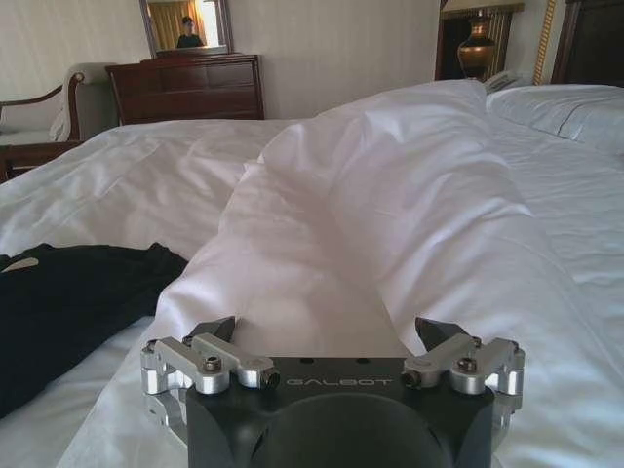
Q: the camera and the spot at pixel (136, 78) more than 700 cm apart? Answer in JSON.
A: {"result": false}
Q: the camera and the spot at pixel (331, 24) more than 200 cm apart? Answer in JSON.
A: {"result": true}
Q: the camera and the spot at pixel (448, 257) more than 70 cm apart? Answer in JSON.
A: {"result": false}
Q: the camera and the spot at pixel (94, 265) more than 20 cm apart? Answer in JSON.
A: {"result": true}
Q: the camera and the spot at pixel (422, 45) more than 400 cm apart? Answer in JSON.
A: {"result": false}
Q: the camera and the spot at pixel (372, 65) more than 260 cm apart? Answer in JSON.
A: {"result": true}
